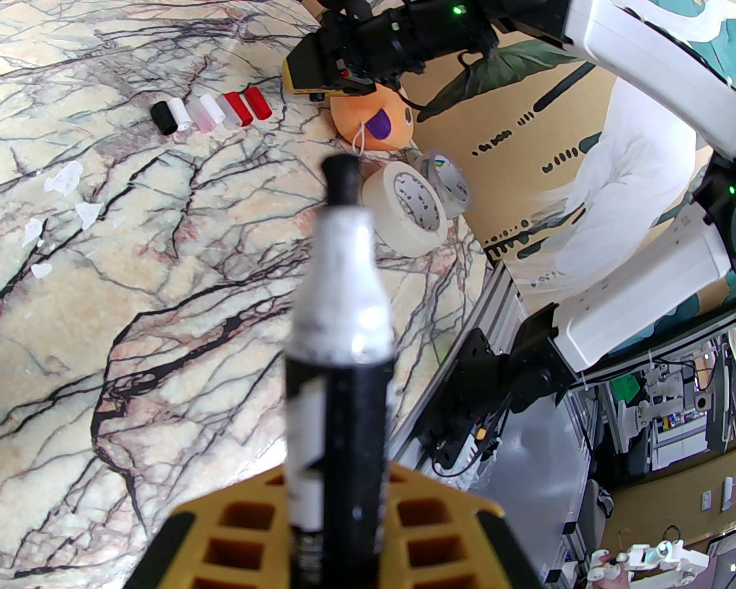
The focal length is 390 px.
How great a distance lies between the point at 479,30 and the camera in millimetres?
227

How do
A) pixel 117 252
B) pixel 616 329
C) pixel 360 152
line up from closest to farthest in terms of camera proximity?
pixel 117 252 → pixel 616 329 → pixel 360 152

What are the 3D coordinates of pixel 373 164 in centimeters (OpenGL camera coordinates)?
(4.9, 15.0, -47.4)

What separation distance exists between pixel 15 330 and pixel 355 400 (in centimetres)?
23.5

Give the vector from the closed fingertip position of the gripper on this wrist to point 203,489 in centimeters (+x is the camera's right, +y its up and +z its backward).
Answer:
(-8.1, -9.0, -12.1)

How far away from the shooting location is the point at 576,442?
648mm

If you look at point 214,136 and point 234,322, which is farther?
point 214,136

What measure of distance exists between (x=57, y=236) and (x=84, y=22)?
268 millimetres

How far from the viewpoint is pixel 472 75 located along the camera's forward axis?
53.2 centimetres

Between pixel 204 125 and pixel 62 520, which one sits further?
pixel 204 125

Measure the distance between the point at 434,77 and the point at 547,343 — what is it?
0.483 meters

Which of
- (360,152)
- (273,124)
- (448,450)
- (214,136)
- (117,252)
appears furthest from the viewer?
(360,152)

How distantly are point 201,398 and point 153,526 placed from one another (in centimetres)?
9.7

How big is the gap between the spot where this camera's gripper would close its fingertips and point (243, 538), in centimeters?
3.8

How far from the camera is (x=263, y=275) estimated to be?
0.309 meters

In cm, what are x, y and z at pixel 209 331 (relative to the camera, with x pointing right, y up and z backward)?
(-8.9, -3.4, -26.1)

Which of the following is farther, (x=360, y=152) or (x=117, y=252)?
(x=360, y=152)

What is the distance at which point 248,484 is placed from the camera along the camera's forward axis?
7.3 centimetres

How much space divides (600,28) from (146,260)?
0.363 m

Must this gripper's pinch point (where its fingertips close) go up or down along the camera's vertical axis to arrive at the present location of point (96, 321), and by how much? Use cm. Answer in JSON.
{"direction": "up", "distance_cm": 2.1}

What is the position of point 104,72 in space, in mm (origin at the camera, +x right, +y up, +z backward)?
(-216, 197, -266)

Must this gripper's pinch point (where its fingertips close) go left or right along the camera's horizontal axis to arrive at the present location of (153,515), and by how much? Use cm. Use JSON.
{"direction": "left", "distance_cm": 10.8}

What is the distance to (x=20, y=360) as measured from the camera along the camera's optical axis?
16.5 cm

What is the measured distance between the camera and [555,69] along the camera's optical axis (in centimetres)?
44.9

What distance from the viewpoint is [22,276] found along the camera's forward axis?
182 millimetres

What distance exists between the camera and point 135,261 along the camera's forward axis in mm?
242

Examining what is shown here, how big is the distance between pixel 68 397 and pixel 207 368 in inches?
4.00
